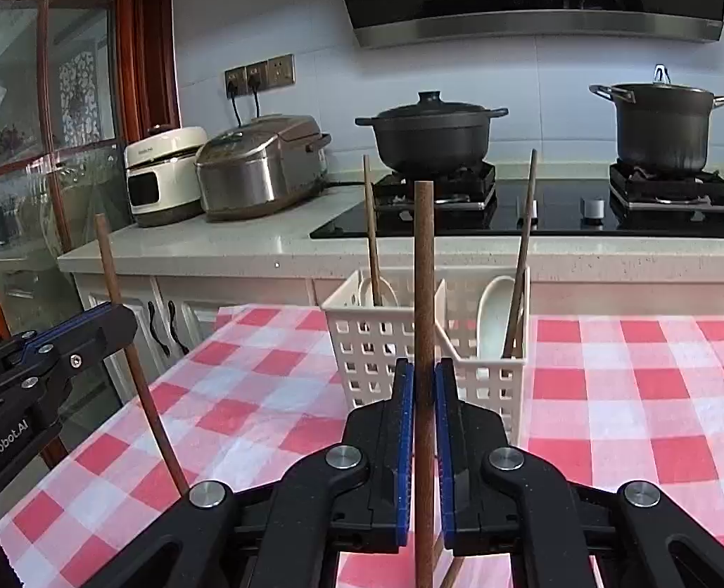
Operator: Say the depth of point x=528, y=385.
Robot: 426 mm, roughly.
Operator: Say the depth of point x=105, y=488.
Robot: 352 mm, roughly.
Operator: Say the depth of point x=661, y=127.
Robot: 572 mm, roughly.
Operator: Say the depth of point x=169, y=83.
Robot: 1274 mm, roughly.
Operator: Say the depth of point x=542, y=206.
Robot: 704 mm, roughly.
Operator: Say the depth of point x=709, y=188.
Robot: 562 mm, roughly.
